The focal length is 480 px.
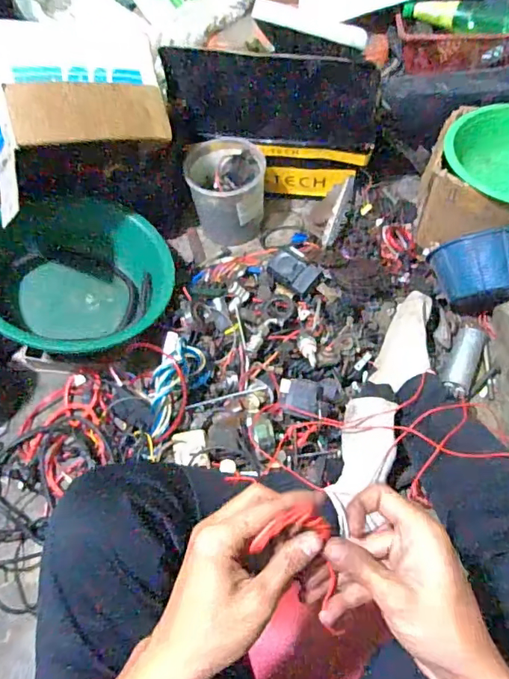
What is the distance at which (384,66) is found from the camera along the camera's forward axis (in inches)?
40.00

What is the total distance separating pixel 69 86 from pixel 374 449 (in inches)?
29.26

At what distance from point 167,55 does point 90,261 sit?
42.9cm

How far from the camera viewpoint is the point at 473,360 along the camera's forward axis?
88.4 cm

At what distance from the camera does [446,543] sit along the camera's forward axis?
1.072ft

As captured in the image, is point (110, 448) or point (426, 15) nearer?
point (110, 448)

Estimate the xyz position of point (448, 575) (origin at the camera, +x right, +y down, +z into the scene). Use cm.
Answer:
(12.6, 15.3, 31.7)

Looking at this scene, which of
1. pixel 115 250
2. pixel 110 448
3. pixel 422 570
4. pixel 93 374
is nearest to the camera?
pixel 422 570

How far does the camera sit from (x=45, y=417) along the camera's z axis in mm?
902

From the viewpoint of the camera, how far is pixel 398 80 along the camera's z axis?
1022mm

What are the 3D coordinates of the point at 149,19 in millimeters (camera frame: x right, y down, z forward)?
(-228, -694, 1036)

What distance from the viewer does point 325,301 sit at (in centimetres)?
96.1

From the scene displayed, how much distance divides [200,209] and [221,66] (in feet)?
0.933

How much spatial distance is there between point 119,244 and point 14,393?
361 millimetres

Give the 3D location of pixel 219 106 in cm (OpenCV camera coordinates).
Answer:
(-7.3, -48.6, 100.1)

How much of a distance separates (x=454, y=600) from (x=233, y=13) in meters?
1.169

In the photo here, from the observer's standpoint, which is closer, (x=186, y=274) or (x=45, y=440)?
(x=45, y=440)

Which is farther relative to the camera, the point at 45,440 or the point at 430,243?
the point at 430,243

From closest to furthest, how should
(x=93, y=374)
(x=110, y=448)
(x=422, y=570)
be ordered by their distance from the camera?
(x=422, y=570) < (x=110, y=448) < (x=93, y=374)

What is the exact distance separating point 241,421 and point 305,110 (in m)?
0.661

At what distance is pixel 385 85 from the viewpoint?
1022 millimetres

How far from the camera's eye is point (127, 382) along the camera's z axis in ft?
2.931

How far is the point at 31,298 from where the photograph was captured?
94.1 cm
